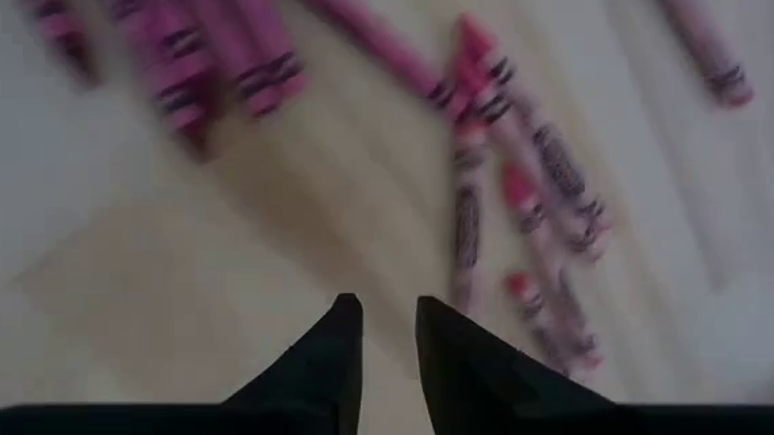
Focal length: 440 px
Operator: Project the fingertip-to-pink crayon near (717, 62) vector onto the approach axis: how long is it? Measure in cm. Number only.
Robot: 7.5
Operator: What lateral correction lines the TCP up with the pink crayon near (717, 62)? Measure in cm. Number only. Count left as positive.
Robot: -12.2
